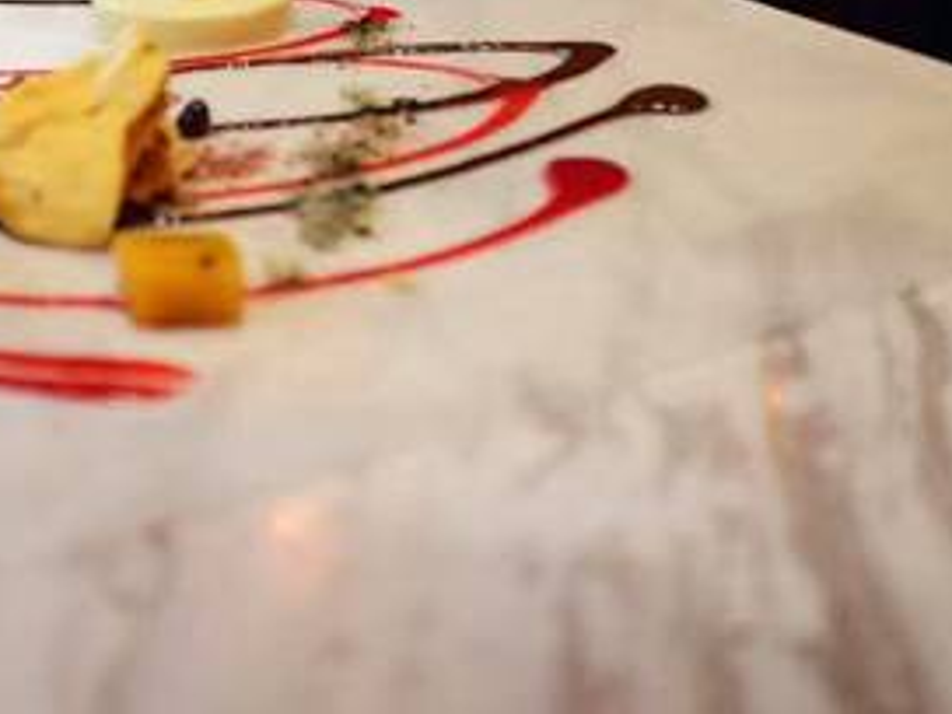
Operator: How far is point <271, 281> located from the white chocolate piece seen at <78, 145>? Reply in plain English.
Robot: Around 2.7 in, point to point.
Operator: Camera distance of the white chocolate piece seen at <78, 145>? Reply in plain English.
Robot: It's 35.2 in away.
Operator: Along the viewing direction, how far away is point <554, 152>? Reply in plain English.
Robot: 37.3 in from the camera.
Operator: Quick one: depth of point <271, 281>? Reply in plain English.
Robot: 34.1 in, roughly.
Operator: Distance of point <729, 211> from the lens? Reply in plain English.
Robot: The depth is 35.7 in.
